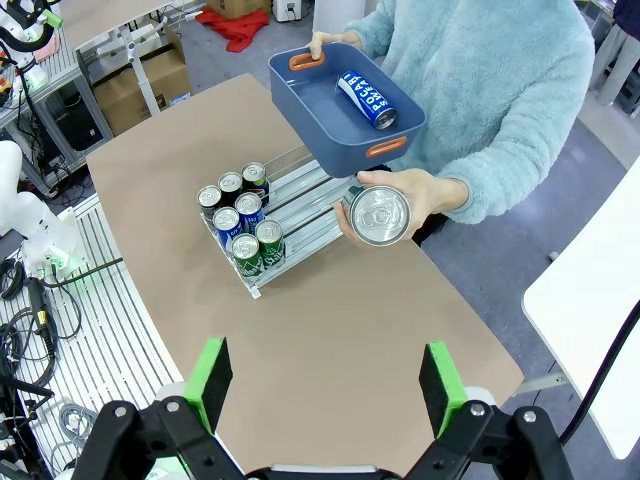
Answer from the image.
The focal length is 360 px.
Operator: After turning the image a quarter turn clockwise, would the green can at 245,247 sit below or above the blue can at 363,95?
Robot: above
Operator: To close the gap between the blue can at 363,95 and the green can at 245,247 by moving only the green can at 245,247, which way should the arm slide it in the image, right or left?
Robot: right
